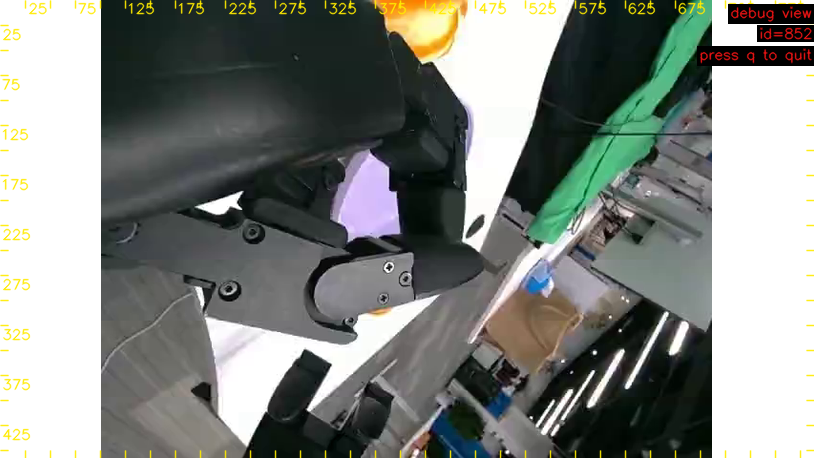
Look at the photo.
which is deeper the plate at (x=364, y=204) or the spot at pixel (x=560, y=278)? The spot at pixel (x=560, y=278) is deeper.
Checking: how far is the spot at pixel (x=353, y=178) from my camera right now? Its depth is about 0.30 m.
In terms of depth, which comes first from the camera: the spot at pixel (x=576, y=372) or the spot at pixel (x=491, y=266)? That would be the spot at pixel (x=491, y=266).
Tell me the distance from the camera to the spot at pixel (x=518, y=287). Roughly 1.35 m from the viewpoint.
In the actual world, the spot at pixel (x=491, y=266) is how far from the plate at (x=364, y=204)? Approximately 0.97 m.
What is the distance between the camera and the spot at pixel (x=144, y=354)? Looks like 1.20 m.
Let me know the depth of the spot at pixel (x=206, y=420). 1.72 m from the camera.
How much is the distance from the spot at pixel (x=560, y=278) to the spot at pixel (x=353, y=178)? Best guess: 5.98 m.
